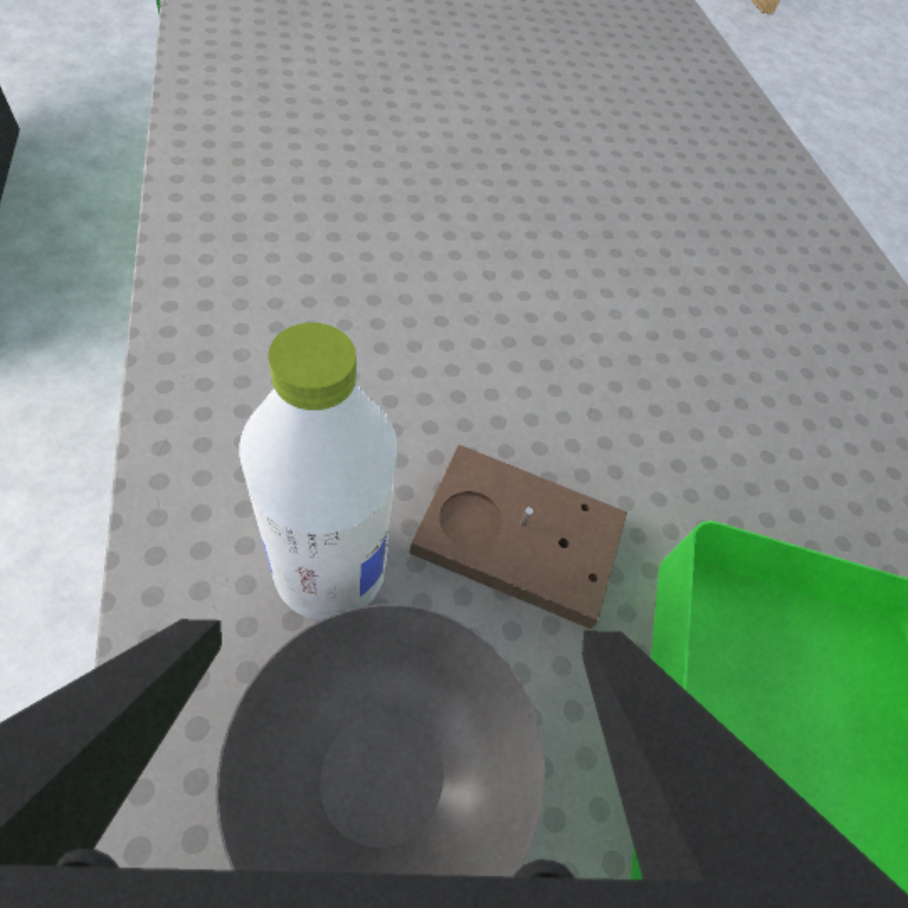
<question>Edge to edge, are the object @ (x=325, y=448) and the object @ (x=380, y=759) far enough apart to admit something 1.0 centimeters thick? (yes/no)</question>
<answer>yes</answer>
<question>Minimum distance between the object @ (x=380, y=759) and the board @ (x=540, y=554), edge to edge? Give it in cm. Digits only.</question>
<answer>5.7</answer>
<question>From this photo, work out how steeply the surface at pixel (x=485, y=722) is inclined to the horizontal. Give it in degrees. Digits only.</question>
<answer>48</answer>
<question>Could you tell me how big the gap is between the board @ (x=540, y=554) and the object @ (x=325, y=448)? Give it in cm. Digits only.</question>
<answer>1.5</answer>
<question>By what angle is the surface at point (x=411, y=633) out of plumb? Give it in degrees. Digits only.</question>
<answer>25</answer>
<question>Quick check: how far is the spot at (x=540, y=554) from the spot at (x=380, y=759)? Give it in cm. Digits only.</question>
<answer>14.4</answer>
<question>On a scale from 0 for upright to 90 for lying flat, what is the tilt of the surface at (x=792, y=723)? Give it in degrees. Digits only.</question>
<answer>90</answer>
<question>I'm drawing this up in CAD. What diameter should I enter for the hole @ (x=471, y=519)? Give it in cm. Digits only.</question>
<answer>3.9</answer>
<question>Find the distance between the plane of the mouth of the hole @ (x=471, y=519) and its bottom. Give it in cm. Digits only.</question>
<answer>0.5</answer>
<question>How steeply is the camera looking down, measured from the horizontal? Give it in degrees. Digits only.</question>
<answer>57</answer>
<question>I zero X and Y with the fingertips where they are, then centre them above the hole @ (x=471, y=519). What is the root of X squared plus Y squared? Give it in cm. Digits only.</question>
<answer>15.5</answer>
